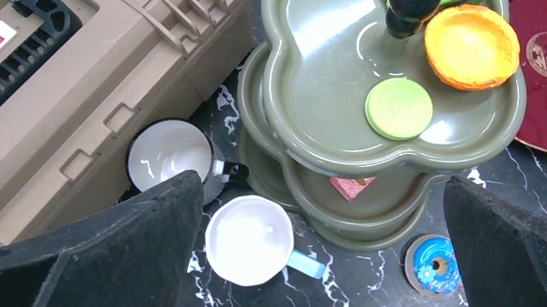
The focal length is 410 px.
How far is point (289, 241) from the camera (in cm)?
38.2
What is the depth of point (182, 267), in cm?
13.0
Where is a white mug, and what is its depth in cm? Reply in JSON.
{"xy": [251, 252], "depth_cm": 38.1}
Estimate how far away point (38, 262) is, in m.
0.066
